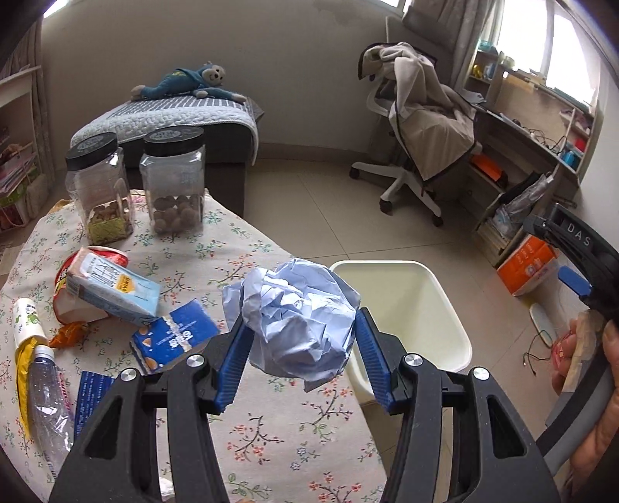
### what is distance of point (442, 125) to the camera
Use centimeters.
70.0 centimeters.

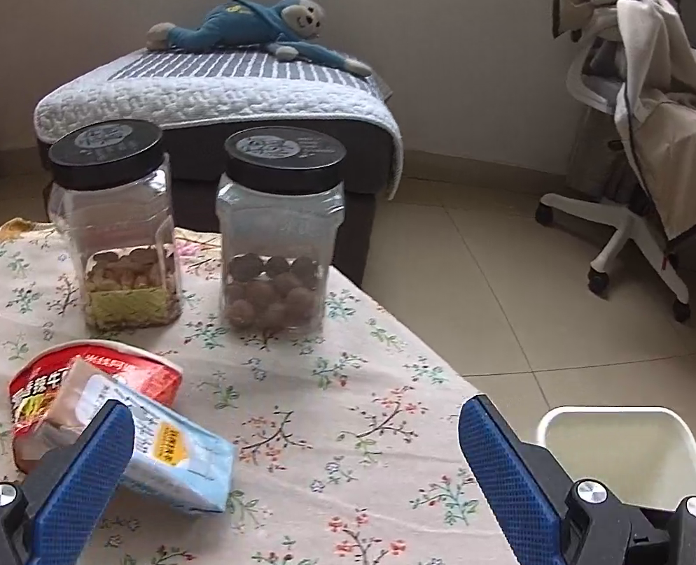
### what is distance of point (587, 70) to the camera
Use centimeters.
96.5 centimeters.

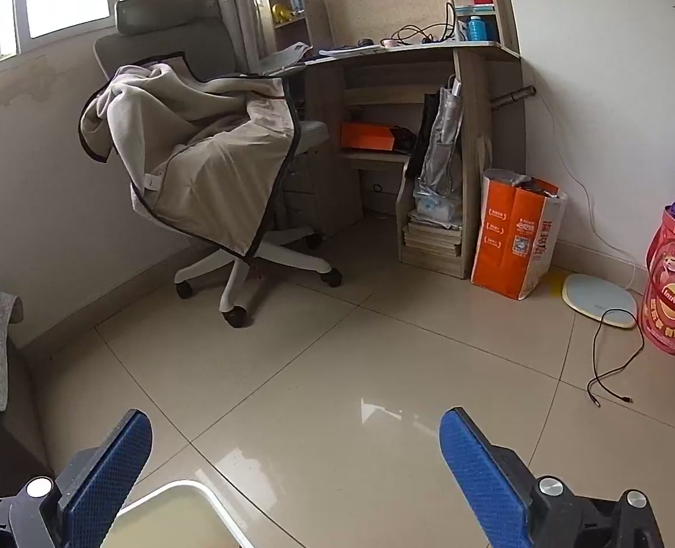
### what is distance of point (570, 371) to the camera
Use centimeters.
69.5 centimeters.

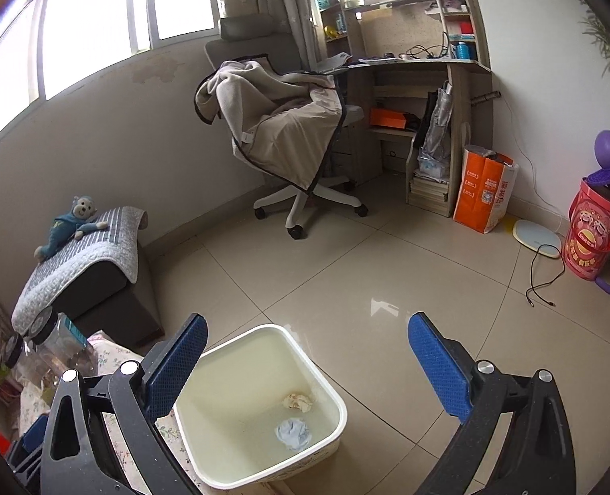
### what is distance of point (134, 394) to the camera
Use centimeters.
5.2 centimeters.

